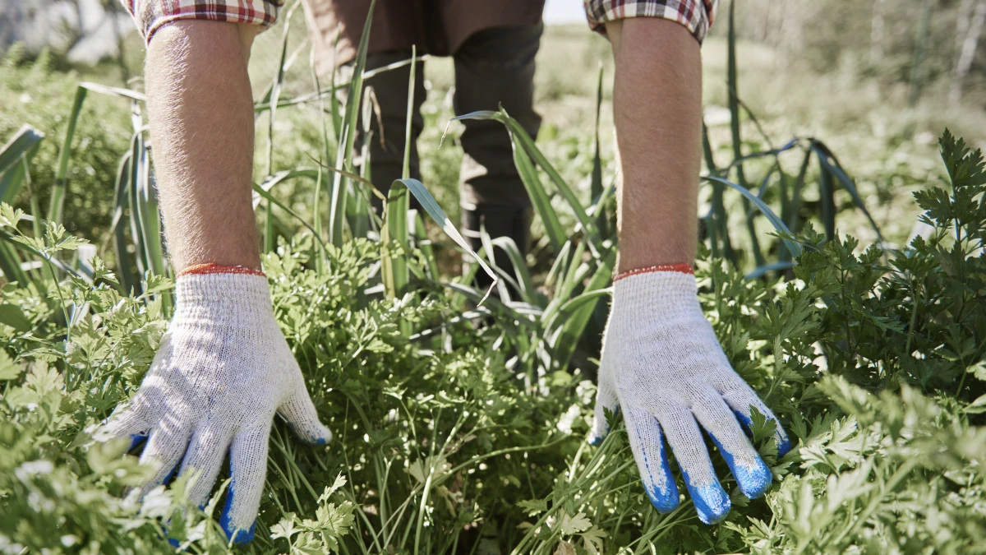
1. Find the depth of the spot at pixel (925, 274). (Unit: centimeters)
around 68.4 cm
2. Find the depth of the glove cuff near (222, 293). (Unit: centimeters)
around 73.0 cm
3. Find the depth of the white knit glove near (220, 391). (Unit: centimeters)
around 69.5 cm
